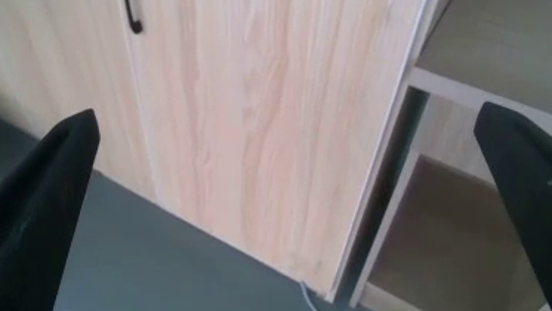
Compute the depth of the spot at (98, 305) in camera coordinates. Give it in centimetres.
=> 99.9
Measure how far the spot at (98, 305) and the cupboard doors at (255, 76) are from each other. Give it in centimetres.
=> 65.3
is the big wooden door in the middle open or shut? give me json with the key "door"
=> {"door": "shut"}
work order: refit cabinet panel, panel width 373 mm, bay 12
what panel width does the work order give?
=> 373 mm
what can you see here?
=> pale wood cabinet doors, a dark handle, some shelving on the right, a thin light-coloured cord, a grey floor and two black gripper fingers.
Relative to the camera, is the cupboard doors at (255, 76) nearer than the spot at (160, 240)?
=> yes
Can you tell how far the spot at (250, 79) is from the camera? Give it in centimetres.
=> 66.1
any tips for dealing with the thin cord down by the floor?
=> lift it gently and move it aside without yanking, since you can't see what it's attached to.
